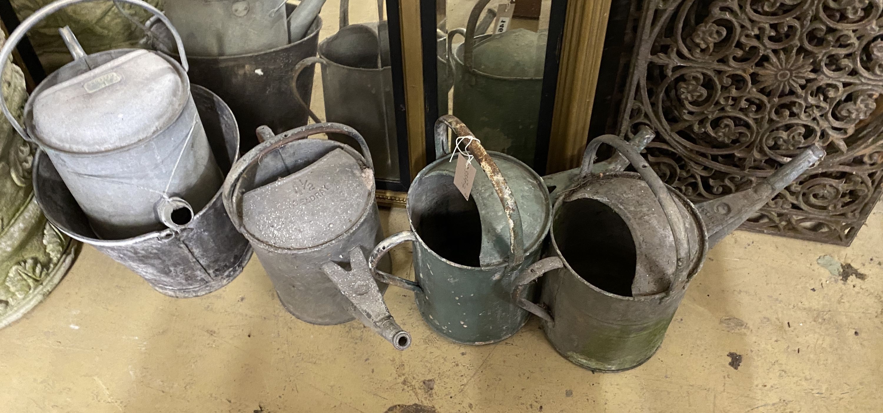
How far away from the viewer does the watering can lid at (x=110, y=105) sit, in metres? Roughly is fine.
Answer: Roughly 0.94 m
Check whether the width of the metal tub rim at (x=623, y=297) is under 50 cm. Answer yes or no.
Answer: Yes
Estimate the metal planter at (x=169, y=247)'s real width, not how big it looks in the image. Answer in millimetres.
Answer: Roughly 327 mm
